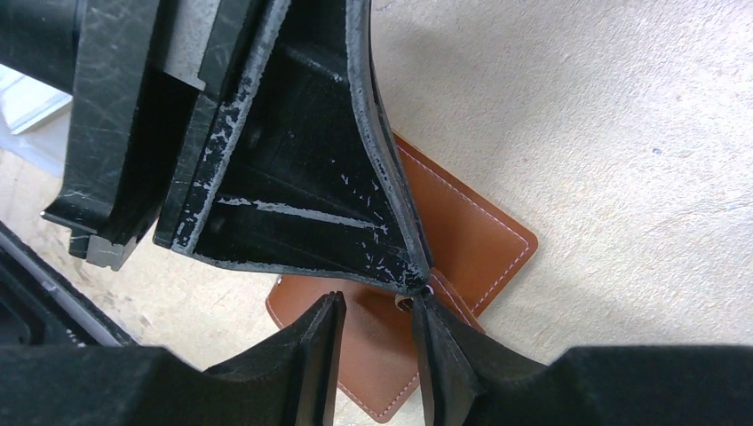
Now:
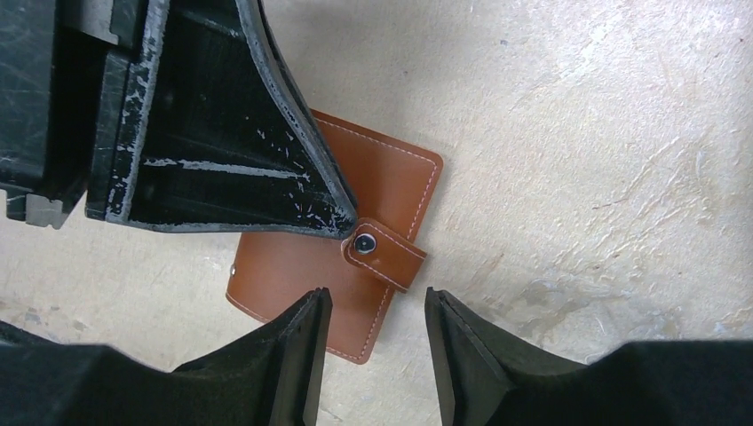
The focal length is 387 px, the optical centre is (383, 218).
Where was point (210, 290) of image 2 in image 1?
[267, 327]
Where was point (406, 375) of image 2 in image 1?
out of view
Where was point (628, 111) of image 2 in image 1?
out of view
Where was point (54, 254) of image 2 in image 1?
[136, 250]
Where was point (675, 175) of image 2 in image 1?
out of view
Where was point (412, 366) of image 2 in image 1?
out of view
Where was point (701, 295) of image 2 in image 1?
out of view
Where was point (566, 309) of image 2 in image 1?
out of view
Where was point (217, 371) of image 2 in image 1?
on the gripper
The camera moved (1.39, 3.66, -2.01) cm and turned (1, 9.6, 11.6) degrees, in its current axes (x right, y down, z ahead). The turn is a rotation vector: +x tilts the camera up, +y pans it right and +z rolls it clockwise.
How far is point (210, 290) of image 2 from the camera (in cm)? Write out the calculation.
Same point in image 1: (267, 327)
Lens distortion: small
Without the rotation = (267, 327) rotated by (-1, -9.6, -11.6) degrees = (219, 371)
Parallax in y = 371 - 290 = 81 px
Pixels from centre = 371 - 218 = 153 px
Depth = (focal length * move down - pixels from centre * move ahead) / parallax = (387 * 3.66 - 153 * (-2.01)) / 81 = (1416.42 - (-307.53)) / 81 = 1723.95 / 81 = 21.3 cm
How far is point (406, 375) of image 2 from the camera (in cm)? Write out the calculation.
Same point in image 1: out of view, so can't triangulate
Depth ≈ 19.4 cm
